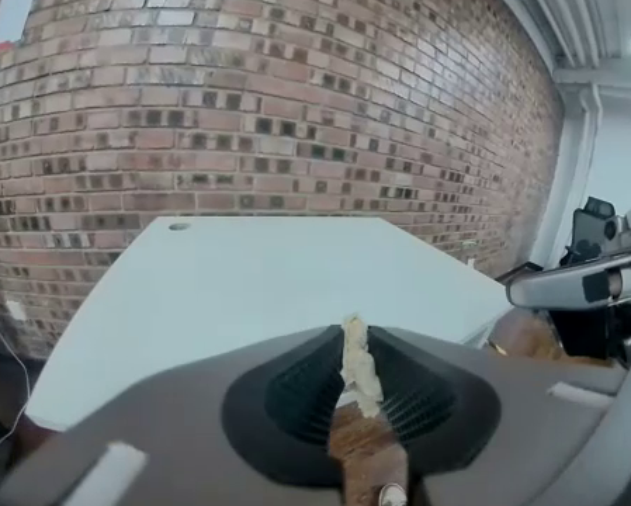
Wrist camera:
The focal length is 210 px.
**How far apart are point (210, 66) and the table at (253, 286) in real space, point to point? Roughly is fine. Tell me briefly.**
Around 604 mm.

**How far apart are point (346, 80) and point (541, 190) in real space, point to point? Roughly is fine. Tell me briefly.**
Around 2644 mm.

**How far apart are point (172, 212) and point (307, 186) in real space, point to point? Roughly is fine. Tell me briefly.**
Around 438 mm.

